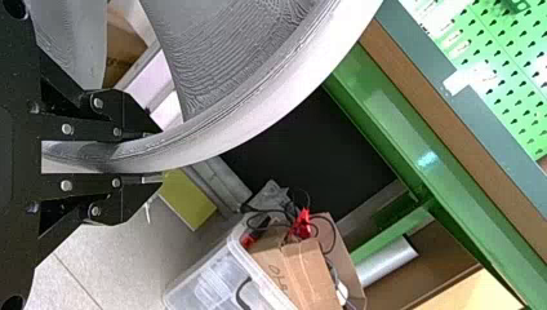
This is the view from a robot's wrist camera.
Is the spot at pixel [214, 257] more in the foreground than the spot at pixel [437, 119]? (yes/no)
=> no
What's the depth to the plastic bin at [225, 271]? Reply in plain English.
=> That's 71.6 centimeters.
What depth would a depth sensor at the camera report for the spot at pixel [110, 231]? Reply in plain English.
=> About 79.3 centimeters from the camera.
